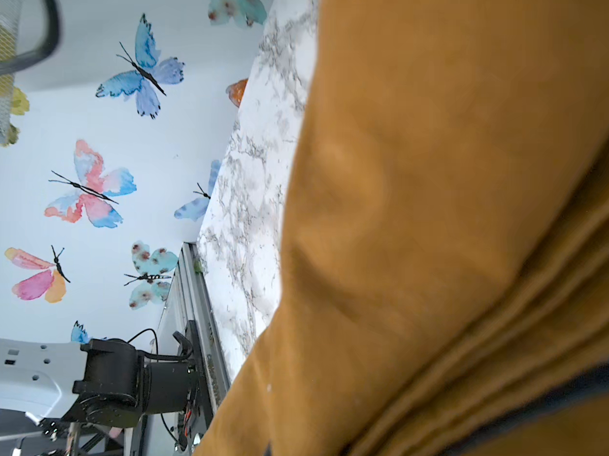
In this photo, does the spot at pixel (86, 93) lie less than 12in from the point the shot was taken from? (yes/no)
No
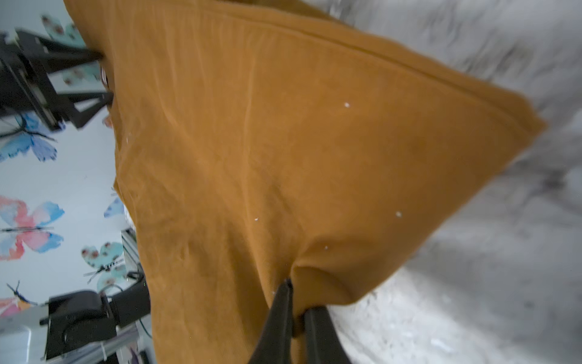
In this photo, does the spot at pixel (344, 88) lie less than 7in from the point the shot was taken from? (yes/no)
Yes
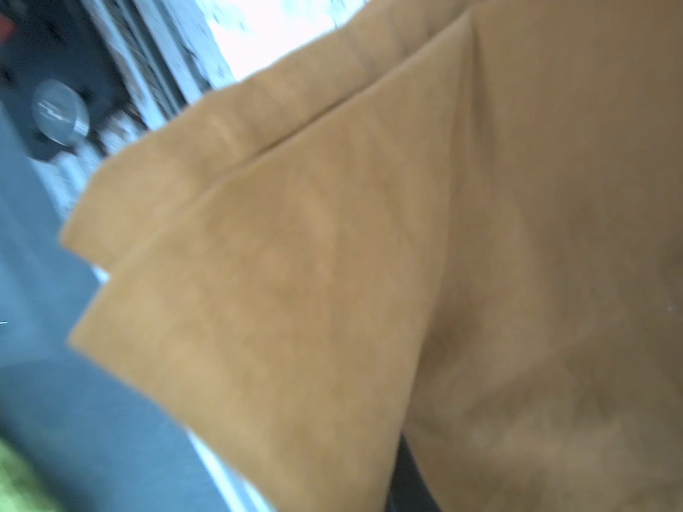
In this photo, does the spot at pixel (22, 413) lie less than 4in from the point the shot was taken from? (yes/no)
No
